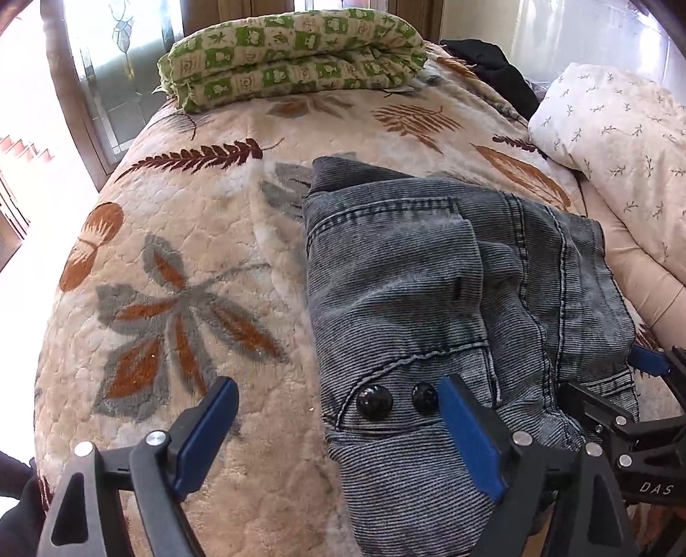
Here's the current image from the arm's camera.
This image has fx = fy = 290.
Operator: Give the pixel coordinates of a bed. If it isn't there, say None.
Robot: [164, 271]
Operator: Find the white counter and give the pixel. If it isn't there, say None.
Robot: None
